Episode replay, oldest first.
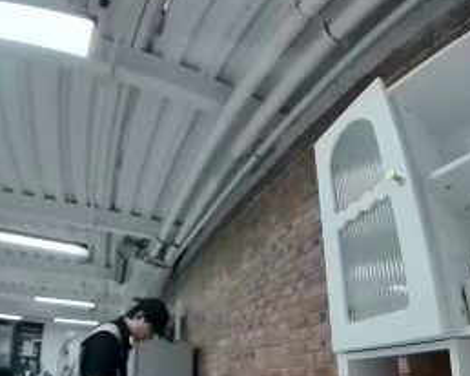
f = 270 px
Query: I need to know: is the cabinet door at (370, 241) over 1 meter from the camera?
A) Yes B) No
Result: B
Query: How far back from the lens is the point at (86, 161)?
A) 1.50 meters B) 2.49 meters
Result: B
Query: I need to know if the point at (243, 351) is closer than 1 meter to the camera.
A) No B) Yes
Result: A
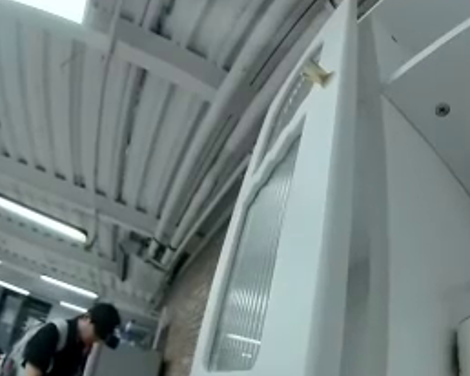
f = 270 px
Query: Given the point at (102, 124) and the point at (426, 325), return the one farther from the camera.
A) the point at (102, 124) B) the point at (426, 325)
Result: A
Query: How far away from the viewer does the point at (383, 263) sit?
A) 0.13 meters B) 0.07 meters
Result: A
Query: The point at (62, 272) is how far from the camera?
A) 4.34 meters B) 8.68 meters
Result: A
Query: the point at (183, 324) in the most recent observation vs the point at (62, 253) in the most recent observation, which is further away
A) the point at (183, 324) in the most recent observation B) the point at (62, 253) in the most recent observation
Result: B
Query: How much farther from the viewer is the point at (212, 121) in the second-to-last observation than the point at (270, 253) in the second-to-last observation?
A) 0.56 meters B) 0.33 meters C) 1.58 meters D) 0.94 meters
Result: A
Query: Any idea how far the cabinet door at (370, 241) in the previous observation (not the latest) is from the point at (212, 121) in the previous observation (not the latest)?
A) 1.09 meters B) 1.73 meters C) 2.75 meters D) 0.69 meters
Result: B
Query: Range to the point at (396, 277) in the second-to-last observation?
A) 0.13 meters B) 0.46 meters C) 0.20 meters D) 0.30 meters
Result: B
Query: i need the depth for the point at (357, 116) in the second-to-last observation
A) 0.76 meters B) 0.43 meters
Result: A
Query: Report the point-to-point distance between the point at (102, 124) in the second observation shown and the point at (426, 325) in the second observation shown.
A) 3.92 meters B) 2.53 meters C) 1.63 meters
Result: B
